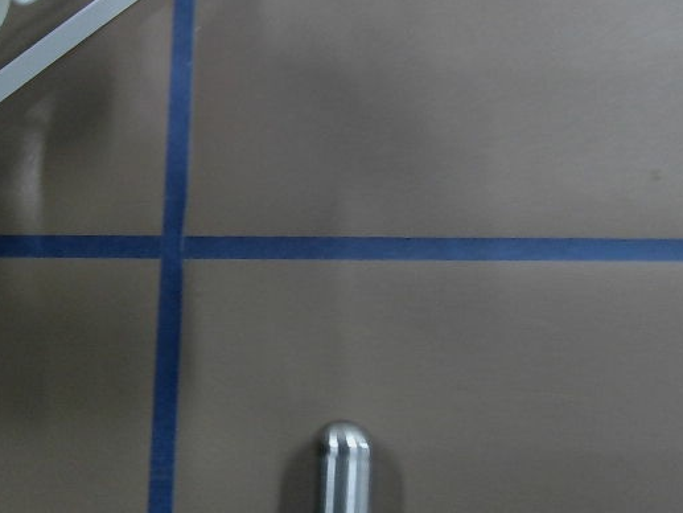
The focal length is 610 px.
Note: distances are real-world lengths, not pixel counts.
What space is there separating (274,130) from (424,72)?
2.79 inches

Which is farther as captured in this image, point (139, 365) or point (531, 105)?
point (531, 105)

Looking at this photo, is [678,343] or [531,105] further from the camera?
[531,105]

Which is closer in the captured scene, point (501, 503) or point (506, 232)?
point (501, 503)

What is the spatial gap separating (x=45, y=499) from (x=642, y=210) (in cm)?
26.9

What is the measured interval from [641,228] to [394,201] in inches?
4.06

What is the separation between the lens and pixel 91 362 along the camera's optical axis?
0.247 meters

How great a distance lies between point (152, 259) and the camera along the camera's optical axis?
256 millimetres

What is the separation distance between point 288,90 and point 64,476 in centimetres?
18.4

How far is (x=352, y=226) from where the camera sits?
0.259m

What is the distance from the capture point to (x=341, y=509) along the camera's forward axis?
219mm

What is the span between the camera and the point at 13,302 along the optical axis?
25.2cm

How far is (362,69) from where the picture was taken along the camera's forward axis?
27.3cm

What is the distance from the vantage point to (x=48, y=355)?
0.248 metres

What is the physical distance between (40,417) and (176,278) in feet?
0.253

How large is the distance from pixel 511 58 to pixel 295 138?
10.1 cm

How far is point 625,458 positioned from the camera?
240 millimetres

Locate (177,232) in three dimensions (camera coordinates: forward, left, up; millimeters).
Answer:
(258, 69, 10)

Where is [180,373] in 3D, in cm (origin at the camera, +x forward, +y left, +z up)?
(24.6, 6.5, -4.7)

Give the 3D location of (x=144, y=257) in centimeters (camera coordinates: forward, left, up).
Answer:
(25.6, 8.2, 0.0)

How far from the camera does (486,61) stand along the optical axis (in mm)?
273
